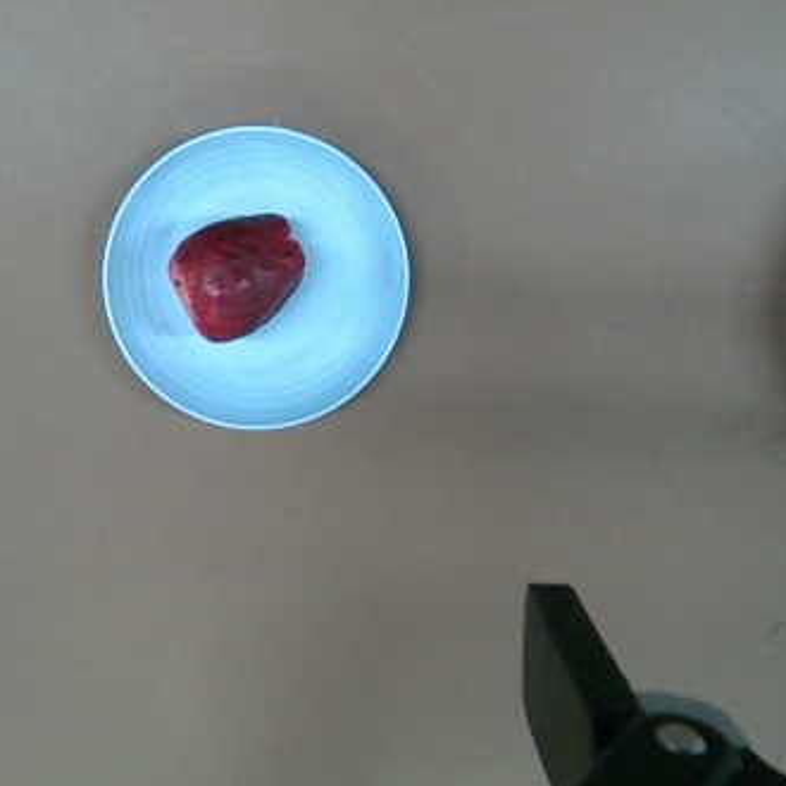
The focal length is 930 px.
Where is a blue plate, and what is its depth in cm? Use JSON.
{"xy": [327, 344], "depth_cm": 62.3}
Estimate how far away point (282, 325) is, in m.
0.62
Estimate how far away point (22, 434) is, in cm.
63.7
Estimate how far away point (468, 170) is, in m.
0.62
